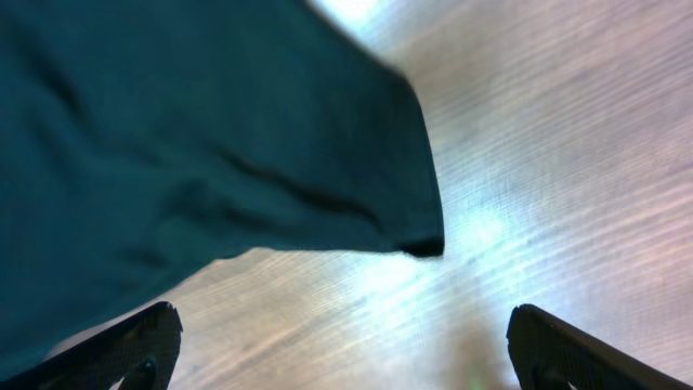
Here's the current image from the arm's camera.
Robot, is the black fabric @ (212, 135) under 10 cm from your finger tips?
no
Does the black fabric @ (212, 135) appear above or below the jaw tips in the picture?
above
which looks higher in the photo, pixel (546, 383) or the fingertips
the fingertips
